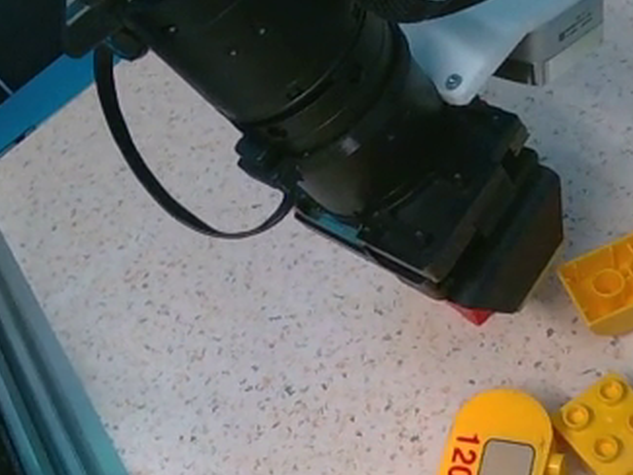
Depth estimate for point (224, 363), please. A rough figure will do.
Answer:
38 centimeters
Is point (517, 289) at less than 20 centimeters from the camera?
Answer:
Nope
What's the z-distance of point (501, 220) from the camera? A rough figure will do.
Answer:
27 centimeters
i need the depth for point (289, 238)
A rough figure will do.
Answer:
41 centimeters
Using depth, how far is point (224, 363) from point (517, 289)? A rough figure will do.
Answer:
16 centimeters
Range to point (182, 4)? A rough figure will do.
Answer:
19 centimeters
